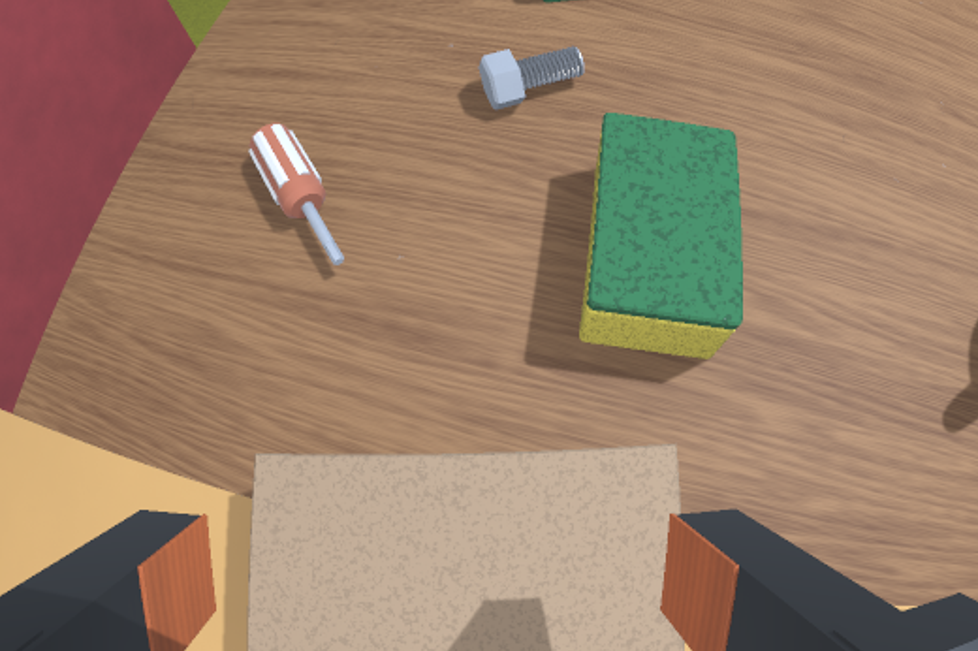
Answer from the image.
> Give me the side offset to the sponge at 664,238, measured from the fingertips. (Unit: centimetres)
8.2 centimetres to the right
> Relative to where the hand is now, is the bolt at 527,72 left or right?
Right
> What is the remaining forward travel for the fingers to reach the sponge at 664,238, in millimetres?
99 millimetres
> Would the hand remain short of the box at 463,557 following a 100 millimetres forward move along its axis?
No
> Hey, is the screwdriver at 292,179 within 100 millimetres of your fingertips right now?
No
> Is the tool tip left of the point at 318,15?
No
